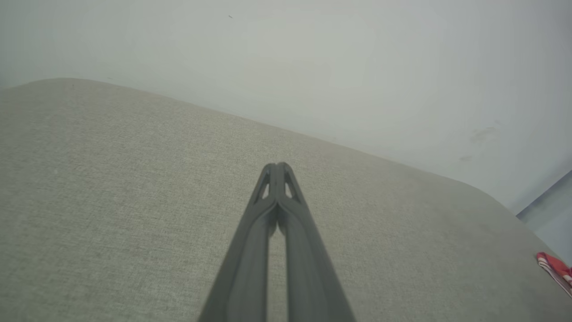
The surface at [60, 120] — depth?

26.5 cm

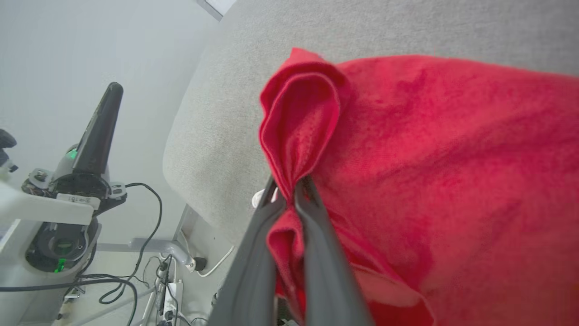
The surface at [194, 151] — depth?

40.1 cm

